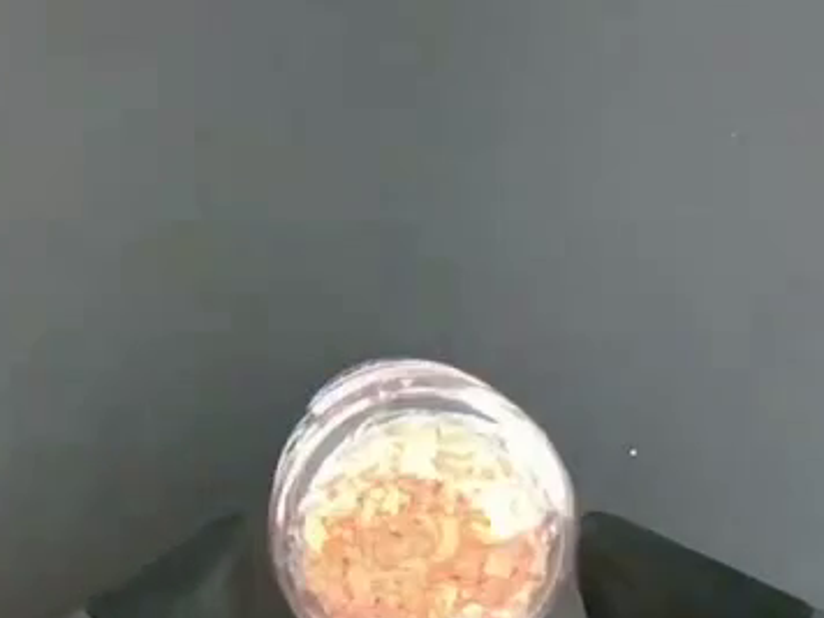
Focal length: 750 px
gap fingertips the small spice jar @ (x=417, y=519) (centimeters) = 2
